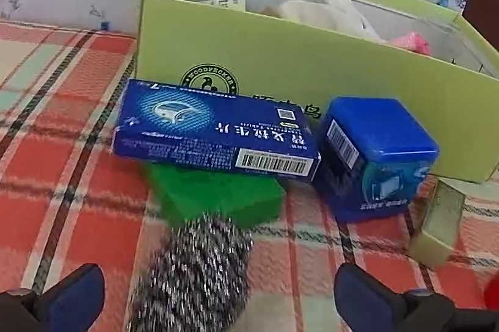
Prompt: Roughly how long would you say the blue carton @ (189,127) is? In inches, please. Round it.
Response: about 4 inches

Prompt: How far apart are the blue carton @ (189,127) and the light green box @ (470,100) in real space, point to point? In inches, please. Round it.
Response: about 7 inches

